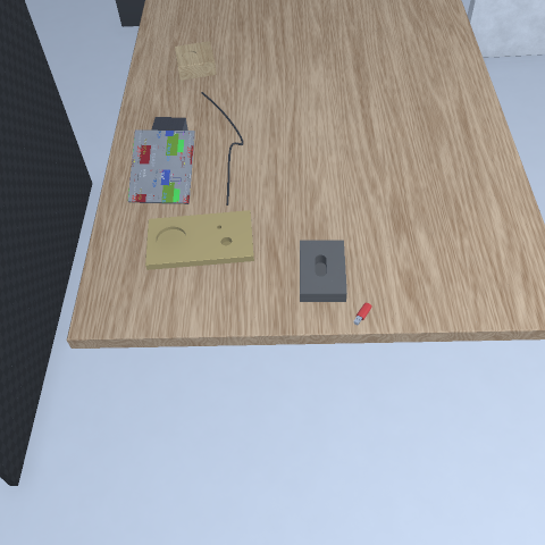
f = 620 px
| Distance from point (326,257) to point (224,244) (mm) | 176 mm |
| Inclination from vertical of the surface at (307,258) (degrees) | 90° |
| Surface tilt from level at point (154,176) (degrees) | 27° |
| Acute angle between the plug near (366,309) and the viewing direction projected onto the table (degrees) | 36° |
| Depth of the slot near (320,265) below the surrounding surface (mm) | 20 mm |
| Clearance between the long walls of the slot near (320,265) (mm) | 18 mm |
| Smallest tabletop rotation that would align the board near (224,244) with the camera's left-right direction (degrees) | 4° |
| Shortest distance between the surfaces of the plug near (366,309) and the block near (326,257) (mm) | 26 mm |
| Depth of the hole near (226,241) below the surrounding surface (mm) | 11 mm |
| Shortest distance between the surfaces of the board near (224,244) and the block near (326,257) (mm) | 75 mm |
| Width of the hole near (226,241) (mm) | 19 mm |
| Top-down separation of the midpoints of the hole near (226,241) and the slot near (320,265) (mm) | 166 mm |
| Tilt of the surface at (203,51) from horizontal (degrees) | 0° |
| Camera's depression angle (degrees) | 52° |
